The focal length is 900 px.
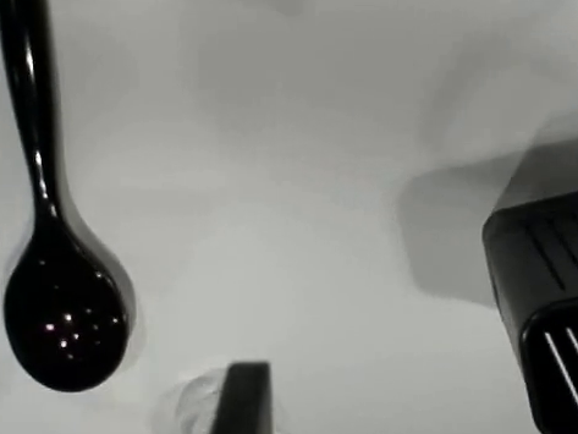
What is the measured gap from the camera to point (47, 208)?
16.43 inches

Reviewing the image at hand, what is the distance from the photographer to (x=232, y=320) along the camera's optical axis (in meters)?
0.443

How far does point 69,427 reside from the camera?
0.467 m

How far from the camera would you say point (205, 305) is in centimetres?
44.0

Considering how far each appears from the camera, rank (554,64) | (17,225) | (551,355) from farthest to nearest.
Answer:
(17,225) > (554,64) > (551,355)

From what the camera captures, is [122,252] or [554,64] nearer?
[554,64]

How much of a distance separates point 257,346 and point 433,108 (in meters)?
0.146

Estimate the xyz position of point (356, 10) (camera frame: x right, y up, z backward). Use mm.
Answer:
(29, 87, -389)

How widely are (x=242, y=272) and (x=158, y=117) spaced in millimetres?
83

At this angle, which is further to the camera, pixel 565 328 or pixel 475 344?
pixel 475 344

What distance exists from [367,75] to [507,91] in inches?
2.47

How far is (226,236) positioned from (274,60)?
0.086 meters

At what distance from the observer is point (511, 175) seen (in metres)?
0.411

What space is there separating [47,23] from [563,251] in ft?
0.773

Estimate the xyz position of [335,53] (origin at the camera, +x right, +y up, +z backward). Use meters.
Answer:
(0.021, 0.070, -0.395)

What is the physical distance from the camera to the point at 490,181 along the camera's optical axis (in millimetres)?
413

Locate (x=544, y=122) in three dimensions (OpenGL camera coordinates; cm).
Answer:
(11.5, 4.2, -40.2)

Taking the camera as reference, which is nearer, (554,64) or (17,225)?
(554,64)

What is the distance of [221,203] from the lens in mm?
422

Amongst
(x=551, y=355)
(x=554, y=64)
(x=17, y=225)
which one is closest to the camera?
(x=551, y=355)

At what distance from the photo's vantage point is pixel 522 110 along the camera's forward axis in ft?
1.315

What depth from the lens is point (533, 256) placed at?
0.362 meters

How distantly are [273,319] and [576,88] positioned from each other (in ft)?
0.585
